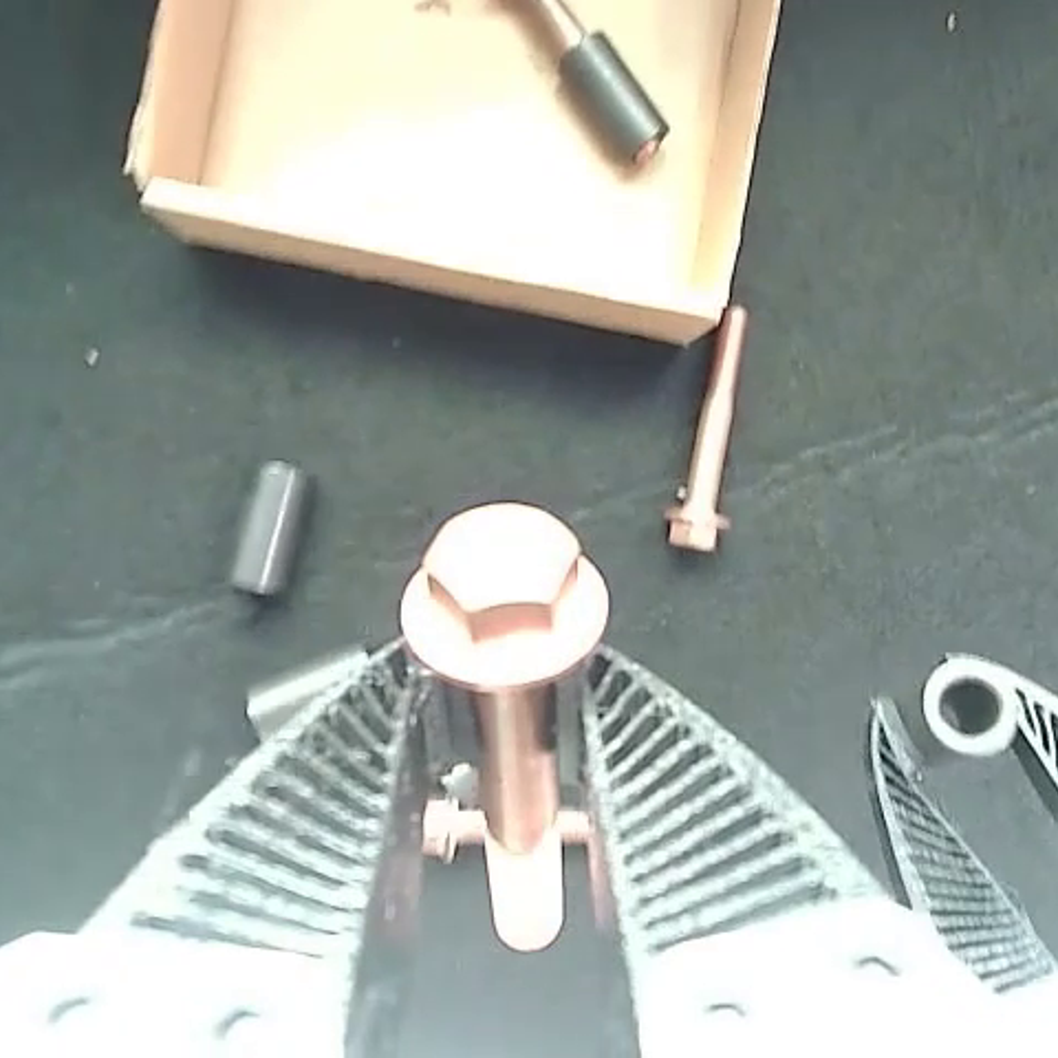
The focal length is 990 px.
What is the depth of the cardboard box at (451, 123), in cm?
30.6
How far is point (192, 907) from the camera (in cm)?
8.6
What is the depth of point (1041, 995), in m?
0.20
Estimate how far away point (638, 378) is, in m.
0.34
